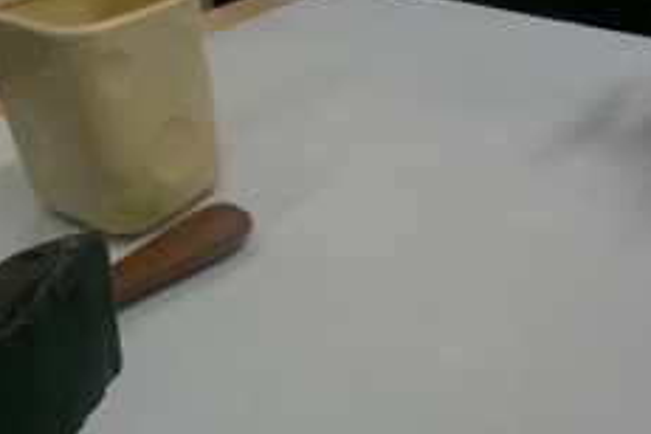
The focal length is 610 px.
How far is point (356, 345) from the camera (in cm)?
25.7
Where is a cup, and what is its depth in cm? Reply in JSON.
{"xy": [88, 35], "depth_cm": 24.6}
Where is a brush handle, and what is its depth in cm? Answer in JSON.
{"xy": [201, 240], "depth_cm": 28.7}
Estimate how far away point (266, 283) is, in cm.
28.7
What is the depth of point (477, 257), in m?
0.305
